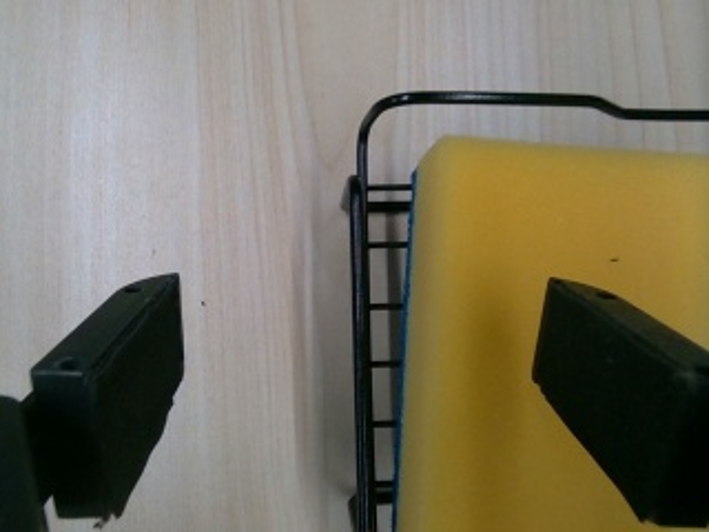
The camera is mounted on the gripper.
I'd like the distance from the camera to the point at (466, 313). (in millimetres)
Approximately 115 mm.
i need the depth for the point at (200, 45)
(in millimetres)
Approximately 176 mm.
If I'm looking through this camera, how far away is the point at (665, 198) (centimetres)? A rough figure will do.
Approximately 12 cm.
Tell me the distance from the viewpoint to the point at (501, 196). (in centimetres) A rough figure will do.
Approximately 12 cm.
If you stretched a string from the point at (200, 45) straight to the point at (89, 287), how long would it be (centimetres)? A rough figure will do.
Approximately 10 cm.
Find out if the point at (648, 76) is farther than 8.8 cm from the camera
Yep.
